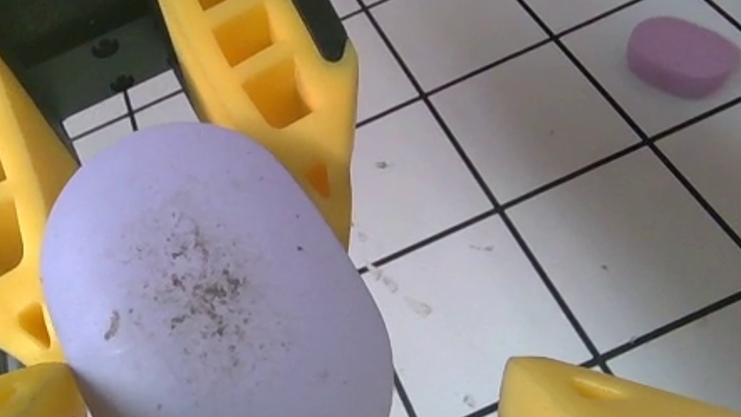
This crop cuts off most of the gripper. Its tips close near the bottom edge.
Looking down the gripper's axis, how far ahead of the tips is the small lilac pebble at (683, 57)? Answer in a sentence. Ignoring sideways offset, the small lilac pebble at (683, 57) is ahead of the fingertips along the gripper's pointing direction by 31.6 centimetres.
